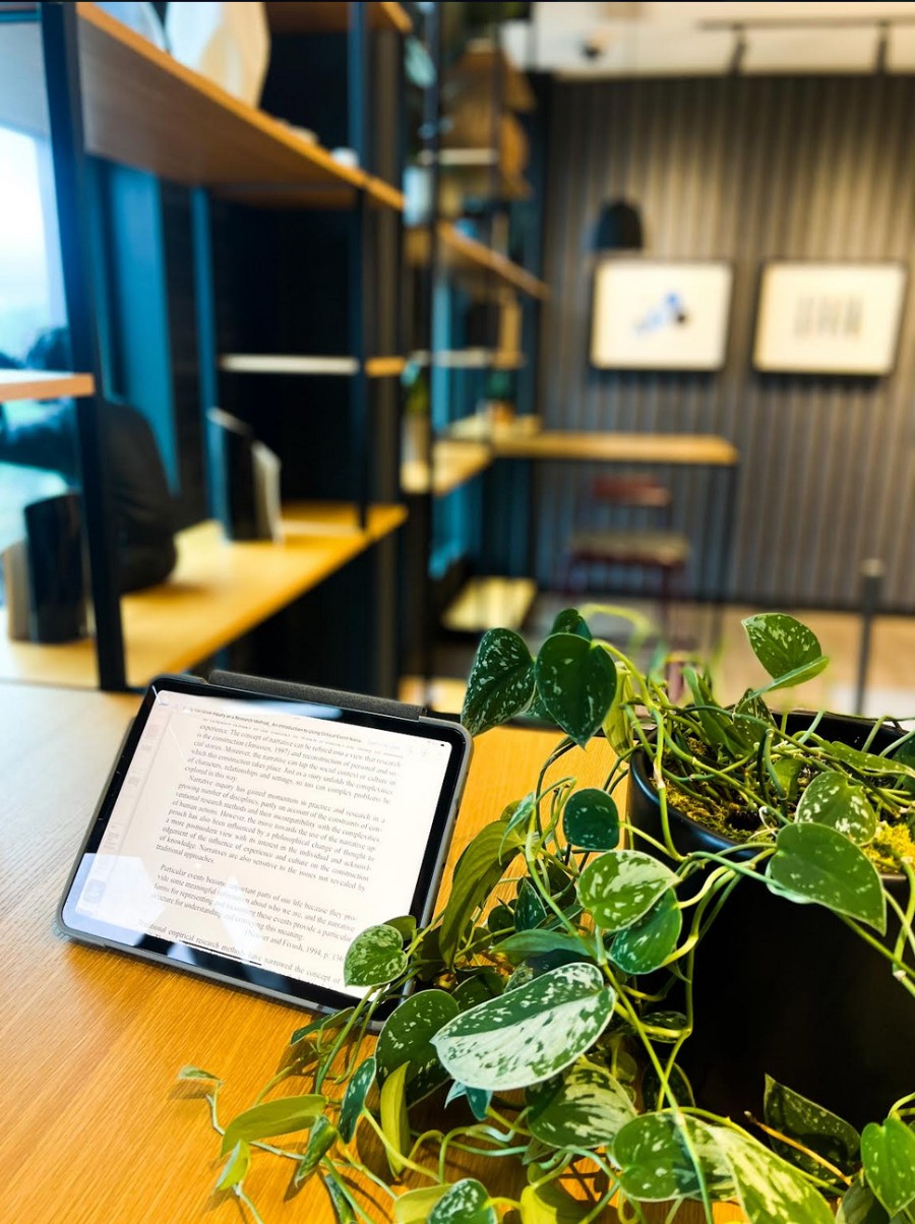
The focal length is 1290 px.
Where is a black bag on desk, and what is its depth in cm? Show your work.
Pixel: (138, 498)
Endpoints: (124, 406), (150, 584)
Apparent size = sqrt((150 - 124)^2 + (584 - 406)^2) = 180 px
Actual size: about 39.7 cm
Distance = focal length * actual size / apparent size = 1290 * 39.7 / 180 = 284.5 cm
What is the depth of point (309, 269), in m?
3.789
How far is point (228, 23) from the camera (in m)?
2.783
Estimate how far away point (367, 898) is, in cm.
159.4
